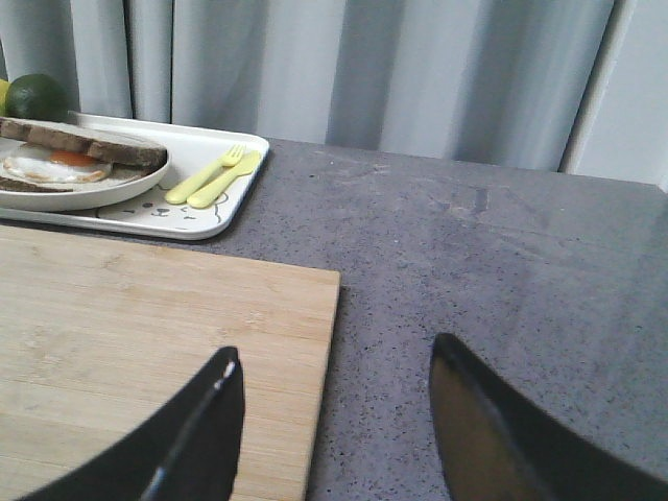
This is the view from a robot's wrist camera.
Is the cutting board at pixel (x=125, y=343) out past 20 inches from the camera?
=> no
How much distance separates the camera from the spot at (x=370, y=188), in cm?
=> Somewhere near 60 centimetres.
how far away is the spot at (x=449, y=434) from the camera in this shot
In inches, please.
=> 4 inches, roughly.
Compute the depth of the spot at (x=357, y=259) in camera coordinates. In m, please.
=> Maybe 0.46 metres.
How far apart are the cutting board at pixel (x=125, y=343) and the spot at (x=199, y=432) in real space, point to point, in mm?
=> Close to 269 millimetres.
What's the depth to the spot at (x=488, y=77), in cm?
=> About 68 centimetres.
